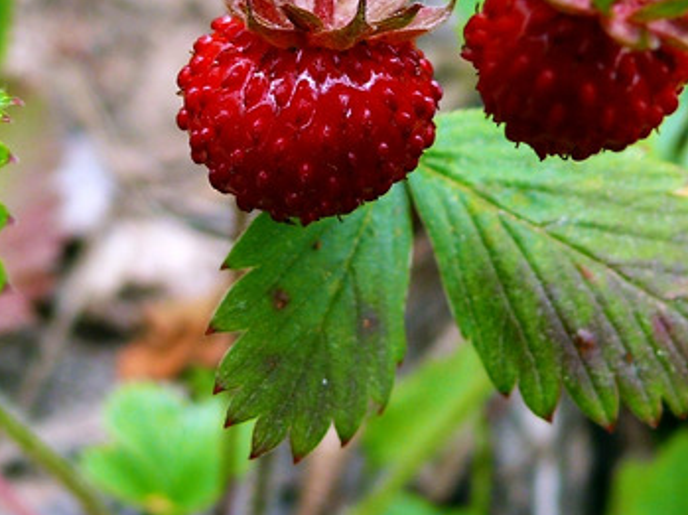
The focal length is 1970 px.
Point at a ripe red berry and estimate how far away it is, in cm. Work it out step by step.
Pixel: (306, 119)
Edge pixels: (180, 111), (432, 127)
Size in pixels = sqrt((432 - 180)^2 + (127 - 111)^2) = 253 px
True size ≈ 1.3 cm
Distance = focal length * true size / size in pixels = 1970 * 1.3 / 253 = 10.1 cm
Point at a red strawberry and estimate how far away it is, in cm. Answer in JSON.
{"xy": [594, 20], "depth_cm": 9.5}
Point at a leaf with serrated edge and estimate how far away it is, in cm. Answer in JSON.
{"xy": [588, 277], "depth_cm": 10.6}
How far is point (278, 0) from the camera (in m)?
0.100
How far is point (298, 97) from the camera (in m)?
0.097
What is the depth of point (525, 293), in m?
0.107
